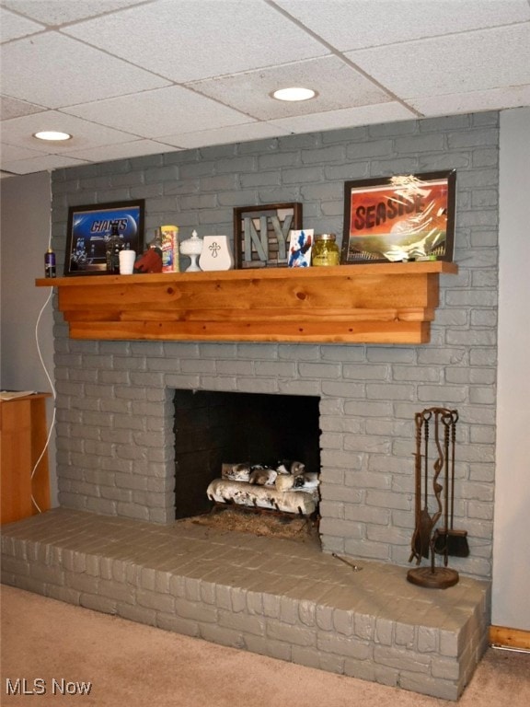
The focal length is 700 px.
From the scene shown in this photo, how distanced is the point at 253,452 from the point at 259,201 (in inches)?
51.9

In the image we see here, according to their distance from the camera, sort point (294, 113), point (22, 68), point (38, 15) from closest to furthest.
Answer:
1. point (38, 15)
2. point (22, 68)
3. point (294, 113)

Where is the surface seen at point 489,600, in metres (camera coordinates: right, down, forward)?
(0.88, 0.97, 2.75)

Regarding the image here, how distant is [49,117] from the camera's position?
2.71m

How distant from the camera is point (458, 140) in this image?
2717 mm

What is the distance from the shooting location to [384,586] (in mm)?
2703

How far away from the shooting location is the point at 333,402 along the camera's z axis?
303cm

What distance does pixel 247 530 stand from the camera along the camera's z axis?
11.2 feet

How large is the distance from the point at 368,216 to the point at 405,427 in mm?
877

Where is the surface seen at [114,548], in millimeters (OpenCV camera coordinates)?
(-690, 892, 3219)

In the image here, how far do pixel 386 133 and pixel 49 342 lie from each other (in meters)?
2.16

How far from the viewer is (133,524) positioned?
356 centimetres

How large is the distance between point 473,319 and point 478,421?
1.30ft

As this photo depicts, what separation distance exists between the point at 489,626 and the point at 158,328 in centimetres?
190

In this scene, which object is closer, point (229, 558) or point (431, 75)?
point (431, 75)

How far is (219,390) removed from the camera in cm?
338

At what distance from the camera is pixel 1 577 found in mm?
3492

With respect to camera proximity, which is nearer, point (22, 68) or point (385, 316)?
point (22, 68)

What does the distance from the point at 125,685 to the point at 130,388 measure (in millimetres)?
1512

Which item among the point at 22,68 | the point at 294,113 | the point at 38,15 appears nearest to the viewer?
the point at 38,15

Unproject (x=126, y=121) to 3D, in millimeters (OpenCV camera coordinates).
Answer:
(-551, -921, 2795)

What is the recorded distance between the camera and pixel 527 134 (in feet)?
8.55
